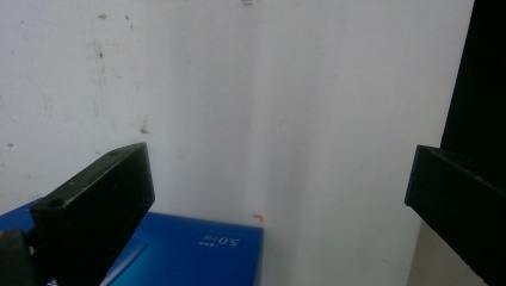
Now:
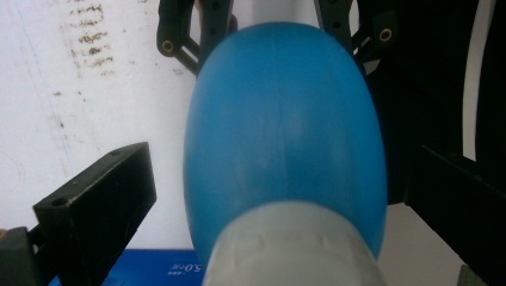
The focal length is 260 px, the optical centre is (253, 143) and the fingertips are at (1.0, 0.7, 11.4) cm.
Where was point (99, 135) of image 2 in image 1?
[141, 71]
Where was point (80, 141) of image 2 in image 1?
[118, 76]
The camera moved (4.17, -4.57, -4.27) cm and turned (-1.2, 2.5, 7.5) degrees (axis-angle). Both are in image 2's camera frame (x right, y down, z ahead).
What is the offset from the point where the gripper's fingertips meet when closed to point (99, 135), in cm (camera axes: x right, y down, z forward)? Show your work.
Match in image 1: (141, 71)
Lens distortion: small
Without the rotation = (141, 71) rotated by (1.2, -2.5, -7.5) degrees = (118, 80)
Parallax in y = 80 - 135 = -55 px
Pixels from centre = 80 - 143 = -63 px
Depth = (focal length × move down - pixels from centre × move ahead) / parallax = (260 × (-4.57) - (-63) × (-4.27)) / (-55) = (-1188.2 - 269.01) / (-55) = -1457.21 / (-55) = 26.5 cm
Right of the camera = (x - centre x) × depth / focal length = (99 - 253) × 26.5 / 260 = -15.7 cm
Down from the camera = (y - centre y) × depth / focal length = (135 - 143) × 26.5 / 260 = -0.8 cm
Offset = (right, down, depth) - fingertips = (-15.7, -0.8, 26.5) - (1.0, 0.7, 11.4) = (-16.7, -1.5, 15.1) cm
Between the fingers? no
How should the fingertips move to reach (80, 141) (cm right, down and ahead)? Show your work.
Match in image 1: (118, 76)
Lens distortion: small
Without the rotation = (118, 76) rotated by (1.2, -2.5, -7.5) degrees = (94, 88)
Parallax in y = 88 - 141 = -53 px
Pixels from centre = 88 - 143 = -55 px
Depth = (focal length × move down - pixels from centre × move ahead) / parallax = (260 × (-4.57) - (-55) × (-4.27)) / (-53) = (-1188.2 - 234.85) / (-53) = -1423.05 / (-53) = 26.8 cm
Right of the camera ≈ -18.0 cm
Down from the camera ≈ -0.2 cm
Offset = (right, down, depth) - fingertips = (-18.0, -0.2, 26.8) - (1.0, 0.7, 11.4) = (-19.0, -0.9, 15.4) cm
Between the fingers? no
